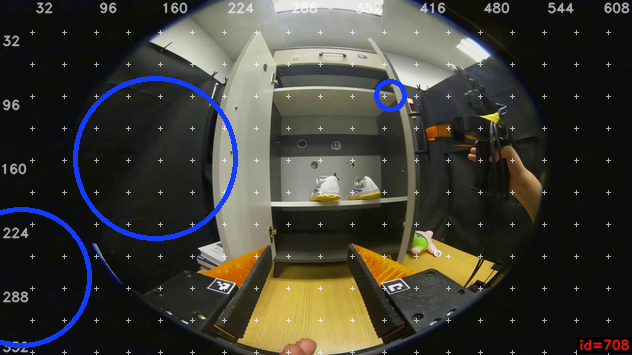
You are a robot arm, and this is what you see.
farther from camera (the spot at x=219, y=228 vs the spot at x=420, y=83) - The spot at x=420, y=83
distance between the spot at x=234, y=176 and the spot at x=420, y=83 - 153.3 cm
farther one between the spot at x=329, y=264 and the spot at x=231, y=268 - The spot at x=329, y=264
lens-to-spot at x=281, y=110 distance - 63.8 cm
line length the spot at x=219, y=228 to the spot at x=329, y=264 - 49.5 cm
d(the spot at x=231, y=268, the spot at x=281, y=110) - 70.3 cm
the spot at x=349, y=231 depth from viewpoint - 63.2 cm
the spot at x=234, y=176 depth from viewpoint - 25.5 cm
